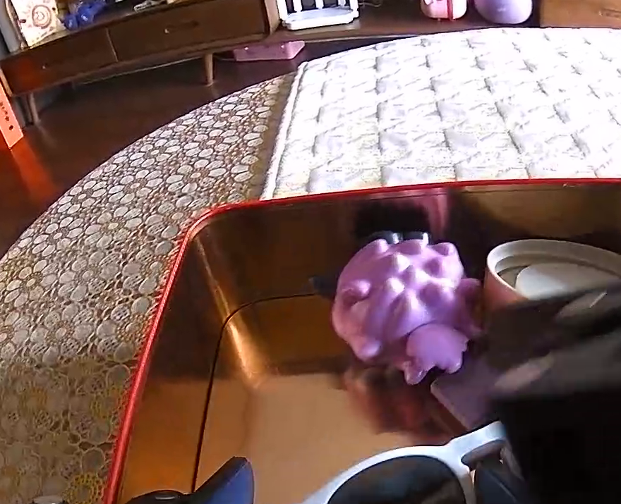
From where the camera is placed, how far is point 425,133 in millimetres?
341

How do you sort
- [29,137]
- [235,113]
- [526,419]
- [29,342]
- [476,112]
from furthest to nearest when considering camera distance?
1. [29,137]
2. [235,113]
3. [476,112]
4. [29,342]
5. [526,419]

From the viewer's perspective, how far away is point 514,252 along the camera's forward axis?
19.2cm

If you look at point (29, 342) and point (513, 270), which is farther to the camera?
point (29, 342)

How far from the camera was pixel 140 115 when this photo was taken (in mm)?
1727

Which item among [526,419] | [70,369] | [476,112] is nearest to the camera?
[526,419]

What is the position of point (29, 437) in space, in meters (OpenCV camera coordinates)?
(-0.137, 0.082, 0.217)

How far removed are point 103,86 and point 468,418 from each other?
88.69 inches

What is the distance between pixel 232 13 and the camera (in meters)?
1.579

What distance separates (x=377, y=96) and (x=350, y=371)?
0.830ft

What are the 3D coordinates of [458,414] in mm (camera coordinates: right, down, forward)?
(47, 51, 159)

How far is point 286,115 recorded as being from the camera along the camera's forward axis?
1.290ft

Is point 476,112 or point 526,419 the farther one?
point 476,112

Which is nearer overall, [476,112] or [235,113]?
[476,112]

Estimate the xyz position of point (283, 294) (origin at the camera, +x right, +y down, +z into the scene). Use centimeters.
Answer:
(-1.1, 1.8, 22.2)

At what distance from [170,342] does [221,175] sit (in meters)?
0.204

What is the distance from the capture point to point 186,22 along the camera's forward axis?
63.58 inches

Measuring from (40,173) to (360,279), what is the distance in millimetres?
1740

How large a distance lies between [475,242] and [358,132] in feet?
0.576

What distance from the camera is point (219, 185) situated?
344mm

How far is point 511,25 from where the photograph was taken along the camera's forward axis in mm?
1438

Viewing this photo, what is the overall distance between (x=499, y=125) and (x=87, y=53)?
181.1 centimetres

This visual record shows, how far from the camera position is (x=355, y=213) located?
19.7 cm
